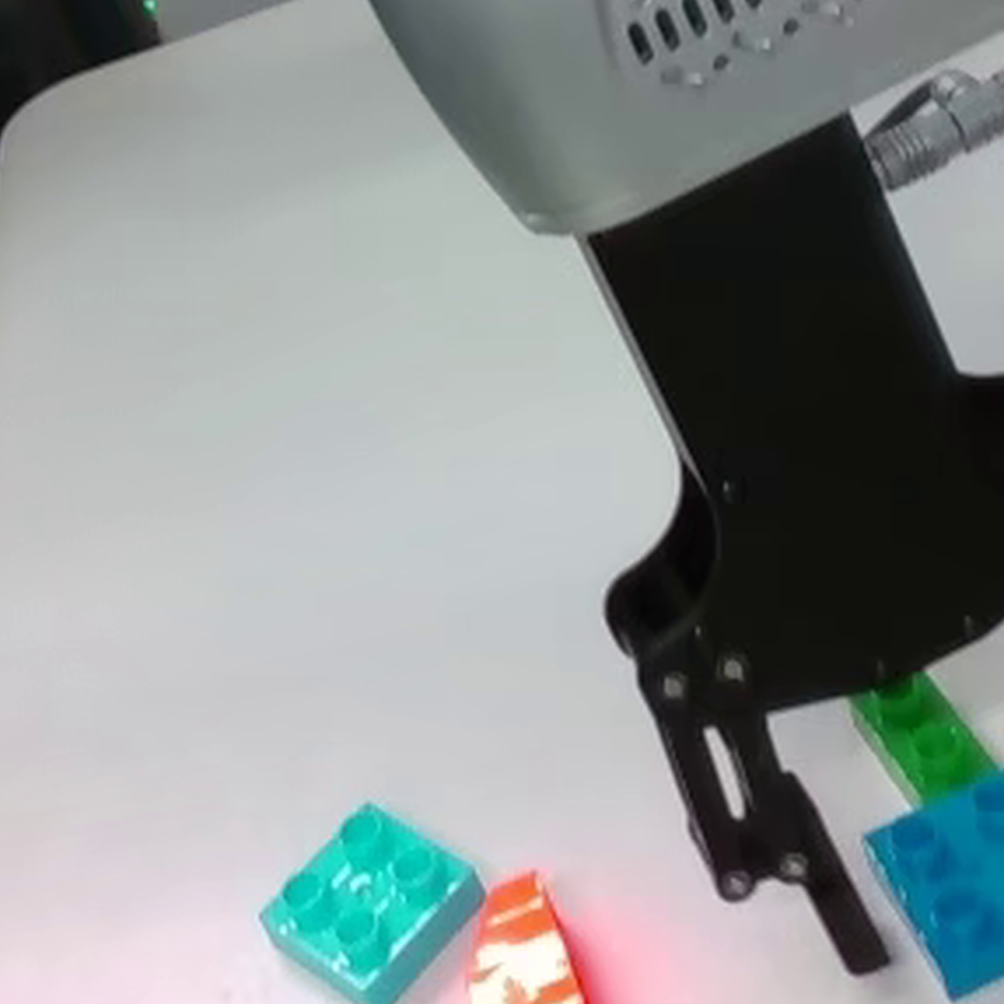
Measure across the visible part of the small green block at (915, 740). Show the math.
True size ≈ 1.6 cm
Opposite edges: (886, 762), (958, 711)
Size in pixels = √((958 − 886)² + (762 − 711)²) = 88 px
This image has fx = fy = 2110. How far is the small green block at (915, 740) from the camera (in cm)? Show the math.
Depth = focal length × true size ÷ size in pixels = 2110 × 1.6 ÷ 88 = 38.4 cm
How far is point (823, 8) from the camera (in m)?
0.240
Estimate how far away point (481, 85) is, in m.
0.240
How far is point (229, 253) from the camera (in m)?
0.606
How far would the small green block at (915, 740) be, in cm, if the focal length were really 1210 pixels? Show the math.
Depth = focal length × true size ÷ size in pixels = 1210 × 1.6 ÷ 88 = 22.0 cm
